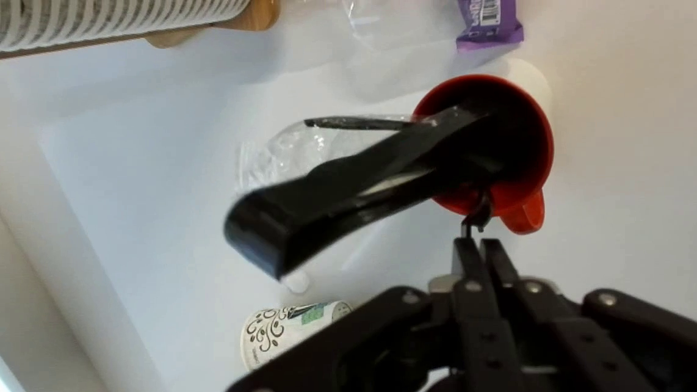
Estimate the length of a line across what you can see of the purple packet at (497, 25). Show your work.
Physical span ~ 4.0 cm
Edge pixels: (465, 25), (521, 25)
Span in pixels = 521 - 465 = 56 px
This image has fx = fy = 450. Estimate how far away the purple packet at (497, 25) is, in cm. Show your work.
Distance from the camera = focal length * physical span / span in pixels = 450 * 4.0 / 56 = 32.1 cm
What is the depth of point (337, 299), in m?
0.516
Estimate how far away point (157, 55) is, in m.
0.457
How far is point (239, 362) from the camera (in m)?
0.648
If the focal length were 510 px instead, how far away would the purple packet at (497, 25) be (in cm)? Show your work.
Distance from the camera = focal length * physical span / span in pixels = 510 * 4.0 / 56 = 36.4 cm
